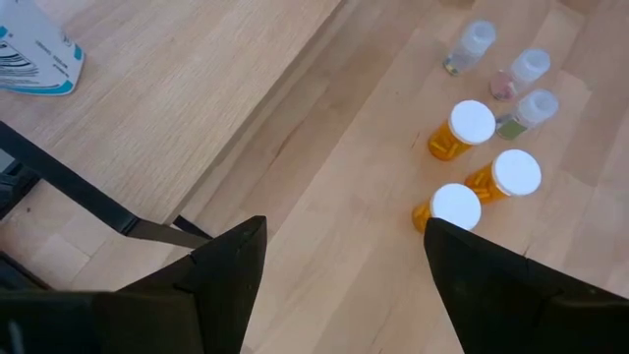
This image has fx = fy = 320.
Of the two upright gridlines in a rule-of-thirds overlay, which one, right or left, is closer to the tiny bottle located at (477, 39)? Right.
For a grab at the centre of this view, which way would the grab be too far relative to the tiny bottle located at (477, 39), left or right? Left.
